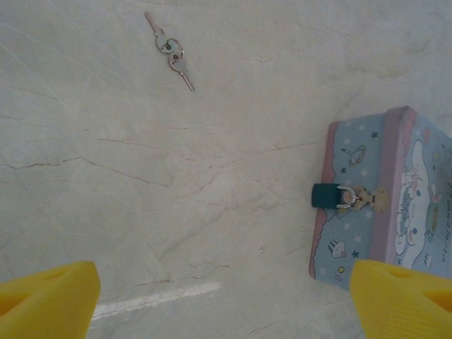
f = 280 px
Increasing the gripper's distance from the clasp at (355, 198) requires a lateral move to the left.
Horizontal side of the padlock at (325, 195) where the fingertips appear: left
